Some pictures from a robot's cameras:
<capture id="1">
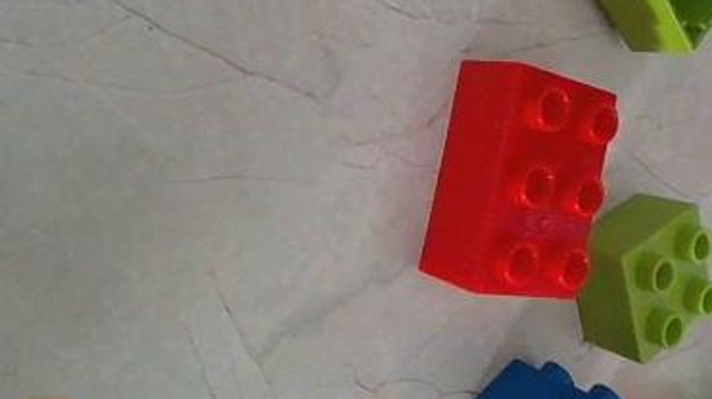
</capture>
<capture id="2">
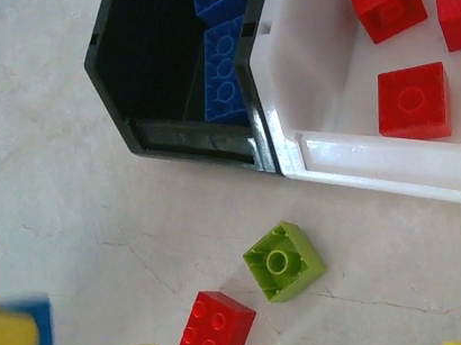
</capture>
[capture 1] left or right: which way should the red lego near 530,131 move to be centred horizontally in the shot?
left
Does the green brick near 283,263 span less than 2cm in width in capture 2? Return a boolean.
false
